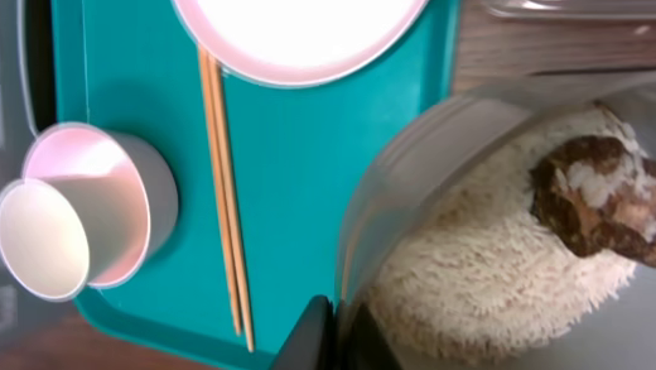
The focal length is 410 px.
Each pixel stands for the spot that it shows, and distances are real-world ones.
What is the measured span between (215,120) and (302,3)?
0.335 feet

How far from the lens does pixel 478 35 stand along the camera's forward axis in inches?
9.44

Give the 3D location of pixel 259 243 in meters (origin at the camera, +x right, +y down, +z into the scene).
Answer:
(-0.051, 0.043, 0.310)

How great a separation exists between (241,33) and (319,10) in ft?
0.179

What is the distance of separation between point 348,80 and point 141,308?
26.2 cm

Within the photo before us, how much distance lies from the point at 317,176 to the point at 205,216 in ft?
0.325

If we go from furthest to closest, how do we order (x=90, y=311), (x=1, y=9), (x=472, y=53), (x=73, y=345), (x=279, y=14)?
(x=73, y=345) → (x=90, y=311) → (x=1, y=9) → (x=279, y=14) → (x=472, y=53)

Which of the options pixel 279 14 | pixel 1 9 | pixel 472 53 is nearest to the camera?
pixel 472 53

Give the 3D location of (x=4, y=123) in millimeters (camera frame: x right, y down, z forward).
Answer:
(-239, -46, 302)

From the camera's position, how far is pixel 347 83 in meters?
0.266

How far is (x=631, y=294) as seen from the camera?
138mm

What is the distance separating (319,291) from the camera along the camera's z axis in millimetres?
303

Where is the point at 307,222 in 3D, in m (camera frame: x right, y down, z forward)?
(-0.015, 0.027, 0.295)

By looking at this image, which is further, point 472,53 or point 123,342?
point 123,342

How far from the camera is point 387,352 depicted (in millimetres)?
67

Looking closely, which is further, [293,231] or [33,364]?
[33,364]

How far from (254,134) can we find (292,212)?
0.205 feet

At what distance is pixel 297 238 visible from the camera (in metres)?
0.300

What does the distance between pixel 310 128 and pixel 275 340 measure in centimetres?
16.8

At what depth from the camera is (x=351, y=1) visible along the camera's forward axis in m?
0.251

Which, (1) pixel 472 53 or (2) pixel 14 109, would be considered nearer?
(1) pixel 472 53

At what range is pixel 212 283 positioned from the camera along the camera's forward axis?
330 millimetres

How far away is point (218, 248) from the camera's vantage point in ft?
1.055
